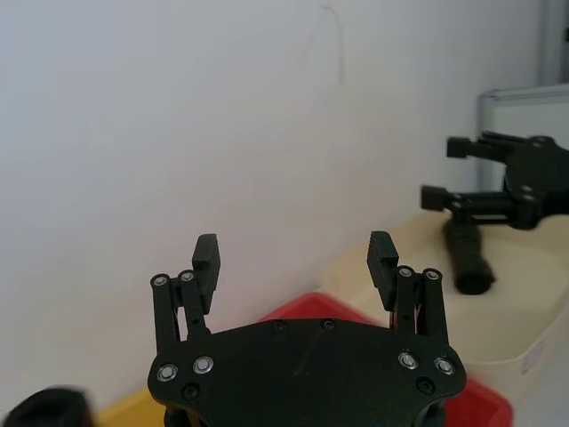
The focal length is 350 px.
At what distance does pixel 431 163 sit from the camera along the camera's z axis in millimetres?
713

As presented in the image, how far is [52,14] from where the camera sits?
29.4cm

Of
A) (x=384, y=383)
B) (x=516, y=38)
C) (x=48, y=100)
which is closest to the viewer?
(x=384, y=383)

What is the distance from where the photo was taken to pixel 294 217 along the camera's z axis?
0.532 metres

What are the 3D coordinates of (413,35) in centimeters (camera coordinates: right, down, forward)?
(22.3, -30.8, 59.4)

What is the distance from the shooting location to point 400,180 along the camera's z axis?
0.661m

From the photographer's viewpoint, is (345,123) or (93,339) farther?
(345,123)

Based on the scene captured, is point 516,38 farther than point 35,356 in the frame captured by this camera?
Yes

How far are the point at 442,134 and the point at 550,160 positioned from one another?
53.4 centimetres

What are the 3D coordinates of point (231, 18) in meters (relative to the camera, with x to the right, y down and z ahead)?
(-0.059, -0.220, 0.390)

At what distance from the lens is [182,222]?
0.425 metres

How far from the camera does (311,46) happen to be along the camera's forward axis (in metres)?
0.469

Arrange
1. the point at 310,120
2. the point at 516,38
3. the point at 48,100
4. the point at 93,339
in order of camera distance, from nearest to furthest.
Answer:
1. the point at 48,100
2. the point at 93,339
3. the point at 310,120
4. the point at 516,38

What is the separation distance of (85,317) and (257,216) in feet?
0.780

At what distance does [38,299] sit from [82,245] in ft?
0.213

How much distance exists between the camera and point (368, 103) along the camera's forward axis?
0.565m

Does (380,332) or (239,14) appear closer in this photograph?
(380,332)

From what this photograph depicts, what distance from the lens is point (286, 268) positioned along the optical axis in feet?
1.782

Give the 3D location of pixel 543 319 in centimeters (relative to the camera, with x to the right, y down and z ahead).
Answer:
(33.7, 13.6, 44.8)

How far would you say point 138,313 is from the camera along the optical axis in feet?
1.350

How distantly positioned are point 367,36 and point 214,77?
26.9cm

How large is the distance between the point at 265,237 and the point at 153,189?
17.7 centimetres

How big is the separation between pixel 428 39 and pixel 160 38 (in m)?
0.490
